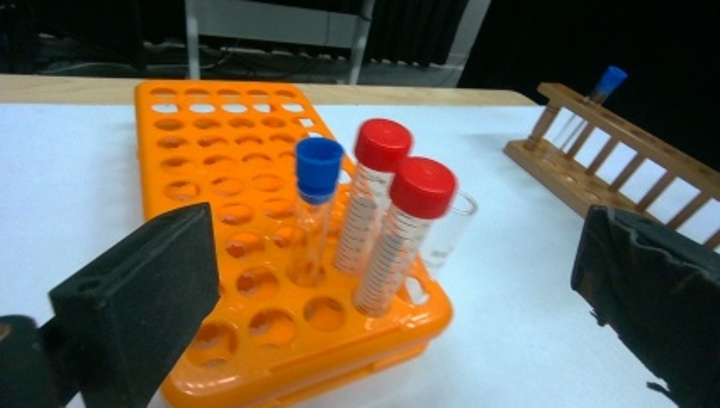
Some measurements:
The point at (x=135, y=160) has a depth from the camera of 0.27 m.
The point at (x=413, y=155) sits 0.38 m from the camera.
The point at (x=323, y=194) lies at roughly 0.13 m from the camera.
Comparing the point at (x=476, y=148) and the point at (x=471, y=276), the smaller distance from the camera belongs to the point at (x=471, y=276).
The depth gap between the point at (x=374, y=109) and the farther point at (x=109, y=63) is 1.16 m.
